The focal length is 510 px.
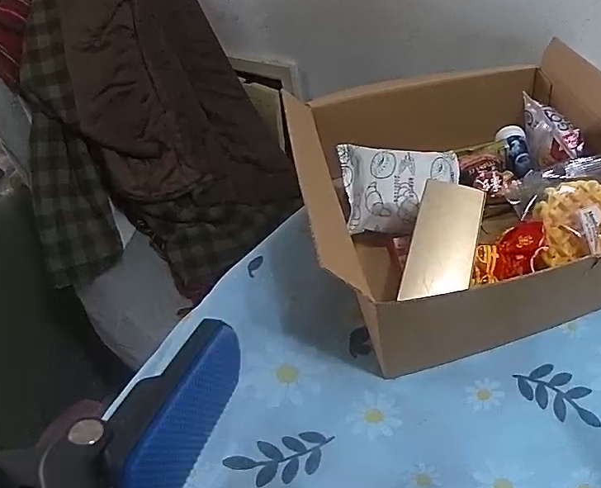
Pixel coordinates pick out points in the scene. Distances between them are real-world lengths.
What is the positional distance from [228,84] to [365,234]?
611 millimetres

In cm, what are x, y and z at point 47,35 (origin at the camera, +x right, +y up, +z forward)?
(-40.3, 28.9, 65.7)

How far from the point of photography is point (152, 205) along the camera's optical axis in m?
0.836

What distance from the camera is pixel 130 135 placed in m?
0.773

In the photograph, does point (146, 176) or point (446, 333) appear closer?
point (446, 333)

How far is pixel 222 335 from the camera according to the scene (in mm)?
116

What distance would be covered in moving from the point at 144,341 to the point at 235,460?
496 mm

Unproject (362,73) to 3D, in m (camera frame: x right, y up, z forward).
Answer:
(0.105, 0.306, 0.877)

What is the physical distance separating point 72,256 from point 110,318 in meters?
0.120

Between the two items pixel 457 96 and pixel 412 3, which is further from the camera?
pixel 412 3

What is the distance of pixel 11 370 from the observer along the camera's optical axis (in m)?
0.888

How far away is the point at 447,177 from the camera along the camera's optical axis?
39.5 cm

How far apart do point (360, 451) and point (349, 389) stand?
0.156ft

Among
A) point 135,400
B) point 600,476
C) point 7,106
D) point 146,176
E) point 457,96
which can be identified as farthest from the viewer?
point 146,176

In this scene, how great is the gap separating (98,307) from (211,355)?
2.453ft

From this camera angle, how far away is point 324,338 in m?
0.367

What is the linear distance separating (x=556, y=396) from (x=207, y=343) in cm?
27.4

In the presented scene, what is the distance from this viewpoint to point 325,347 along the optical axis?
0.362 meters

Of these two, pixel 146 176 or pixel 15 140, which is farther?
pixel 146 176

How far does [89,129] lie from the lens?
712 mm

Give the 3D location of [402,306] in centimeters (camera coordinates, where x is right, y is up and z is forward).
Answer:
(5.6, -3.6, 28.1)

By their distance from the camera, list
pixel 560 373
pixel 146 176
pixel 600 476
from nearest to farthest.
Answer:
pixel 600 476
pixel 560 373
pixel 146 176

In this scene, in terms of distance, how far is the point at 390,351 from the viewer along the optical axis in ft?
1.027
